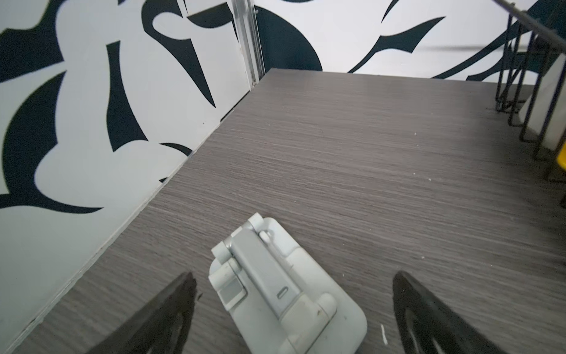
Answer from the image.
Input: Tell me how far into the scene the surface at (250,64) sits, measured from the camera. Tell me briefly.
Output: Roughly 458 millimetres.
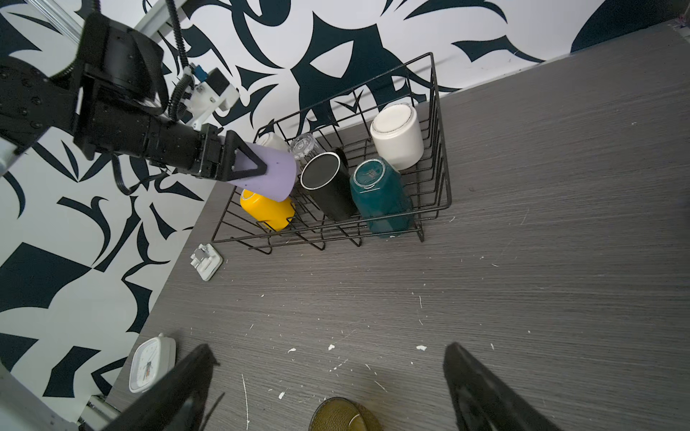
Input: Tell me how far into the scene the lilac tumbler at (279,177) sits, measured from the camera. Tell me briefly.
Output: Roughly 422 millimetres.
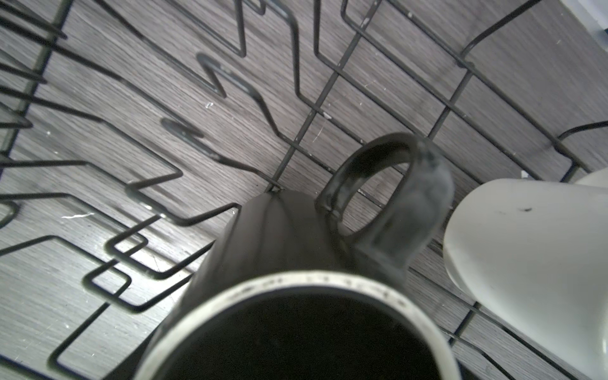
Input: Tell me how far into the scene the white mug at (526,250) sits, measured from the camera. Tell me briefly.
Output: Roughly 107 millimetres.
